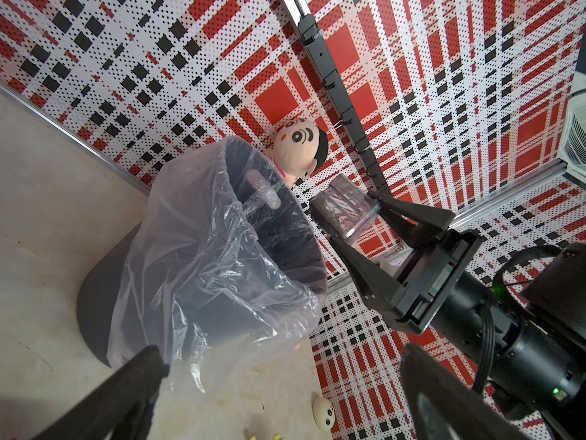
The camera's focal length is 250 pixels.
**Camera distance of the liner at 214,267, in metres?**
0.198 metres

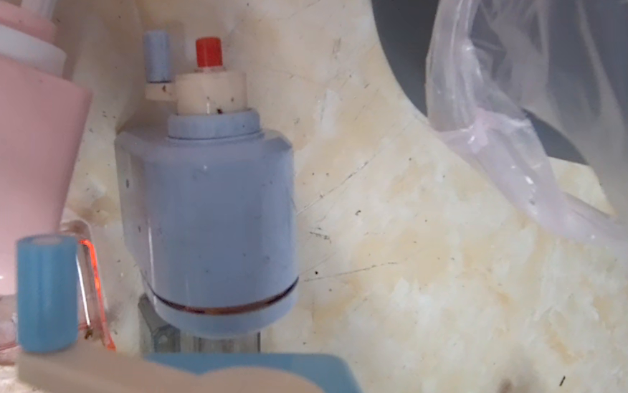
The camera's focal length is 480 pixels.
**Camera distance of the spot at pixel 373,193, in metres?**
0.301 metres

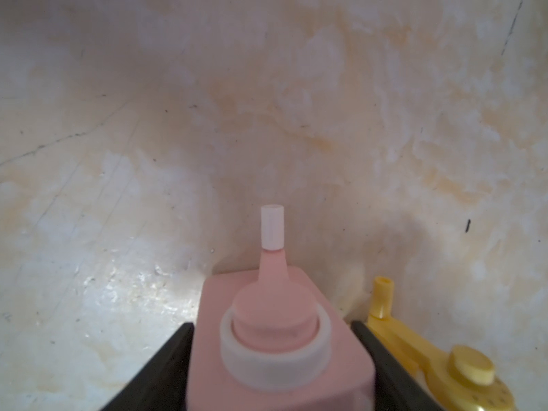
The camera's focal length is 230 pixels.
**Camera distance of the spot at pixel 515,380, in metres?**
0.207 metres

